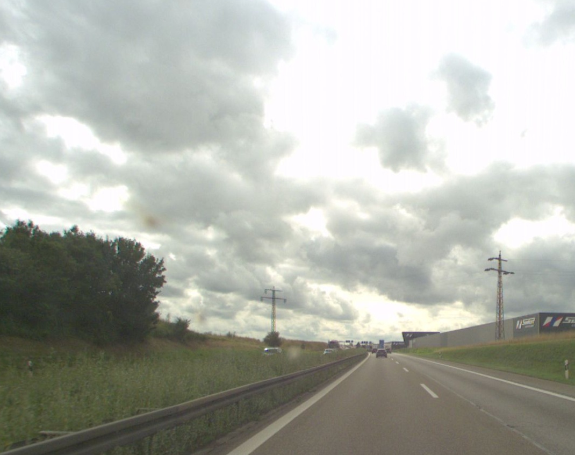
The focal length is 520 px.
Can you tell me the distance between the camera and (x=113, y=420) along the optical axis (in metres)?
6.48

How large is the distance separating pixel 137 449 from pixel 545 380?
20420 mm

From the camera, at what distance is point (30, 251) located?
3887cm

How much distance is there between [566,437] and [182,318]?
53.8 meters

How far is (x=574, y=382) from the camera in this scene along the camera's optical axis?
63.3ft

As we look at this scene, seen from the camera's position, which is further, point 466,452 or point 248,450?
point 248,450

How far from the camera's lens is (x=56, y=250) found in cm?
3689

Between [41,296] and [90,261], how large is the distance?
15.3 ft

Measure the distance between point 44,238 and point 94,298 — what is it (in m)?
4.91

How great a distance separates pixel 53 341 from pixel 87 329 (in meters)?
4.09

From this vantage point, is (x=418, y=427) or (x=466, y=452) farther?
(x=418, y=427)

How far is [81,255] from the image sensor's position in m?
39.5

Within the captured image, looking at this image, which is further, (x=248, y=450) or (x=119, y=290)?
(x=119, y=290)

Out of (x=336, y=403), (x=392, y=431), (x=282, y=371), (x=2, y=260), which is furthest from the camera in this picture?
(x=2, y=260)

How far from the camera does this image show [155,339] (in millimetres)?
52927

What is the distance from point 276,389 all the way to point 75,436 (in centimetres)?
917

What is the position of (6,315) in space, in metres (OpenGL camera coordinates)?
(-16.46, -5.48, -34.32)

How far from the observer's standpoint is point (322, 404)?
543 inches

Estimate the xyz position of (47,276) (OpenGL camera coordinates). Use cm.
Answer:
(-1472, -332, -3601)

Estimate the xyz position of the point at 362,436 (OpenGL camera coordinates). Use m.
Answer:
(1.26, -3.46, -8.33)

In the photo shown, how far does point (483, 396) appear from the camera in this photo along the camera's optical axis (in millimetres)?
14668

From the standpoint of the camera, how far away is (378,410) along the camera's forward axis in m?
11.9

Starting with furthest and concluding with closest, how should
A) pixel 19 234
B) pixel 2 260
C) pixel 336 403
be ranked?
pixel 19 234 > pixel 2 260 > pixel 336 403
